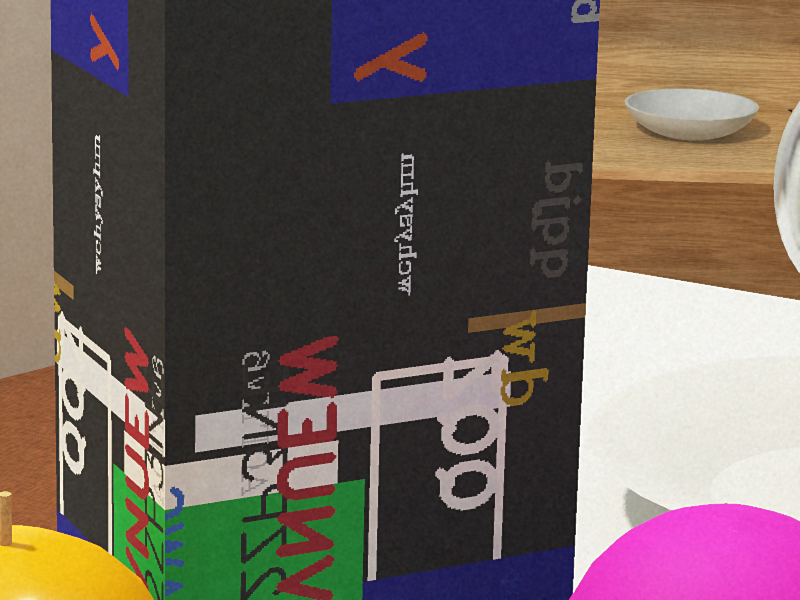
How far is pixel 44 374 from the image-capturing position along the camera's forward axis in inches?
138.62

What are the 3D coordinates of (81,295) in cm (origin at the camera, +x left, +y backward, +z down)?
(6.7, -61.1, -0.1)

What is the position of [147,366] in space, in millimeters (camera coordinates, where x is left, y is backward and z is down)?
(50, -580, 13)

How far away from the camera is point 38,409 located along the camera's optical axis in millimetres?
3402

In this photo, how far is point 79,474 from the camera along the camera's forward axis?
62.5 cm

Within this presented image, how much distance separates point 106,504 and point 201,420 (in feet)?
0.144

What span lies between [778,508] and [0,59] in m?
2.727

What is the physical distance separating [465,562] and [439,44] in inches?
4.44

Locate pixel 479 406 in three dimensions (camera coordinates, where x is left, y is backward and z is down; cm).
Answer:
(-1.7, -60.7, 2.2)

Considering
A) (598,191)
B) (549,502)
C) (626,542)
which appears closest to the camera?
(626,542)

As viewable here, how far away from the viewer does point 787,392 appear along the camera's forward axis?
2.620ft

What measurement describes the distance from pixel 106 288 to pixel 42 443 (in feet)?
8.941

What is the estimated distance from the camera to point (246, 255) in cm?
57.3

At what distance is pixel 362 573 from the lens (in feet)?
1.988

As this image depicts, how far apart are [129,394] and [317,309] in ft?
0.140

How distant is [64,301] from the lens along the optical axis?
621 millimetres

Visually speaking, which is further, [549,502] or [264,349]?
[549,502]

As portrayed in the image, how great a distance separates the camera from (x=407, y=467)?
60.3cm

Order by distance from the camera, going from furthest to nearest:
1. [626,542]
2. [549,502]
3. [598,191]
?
[598,191] > [549,502] > [626,542]

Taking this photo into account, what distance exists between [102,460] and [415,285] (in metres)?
0.077

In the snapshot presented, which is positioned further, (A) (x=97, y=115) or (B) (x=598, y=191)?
(B) (x=598, y=191)

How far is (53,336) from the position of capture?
139.49 inches

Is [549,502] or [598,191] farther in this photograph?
[598,191]
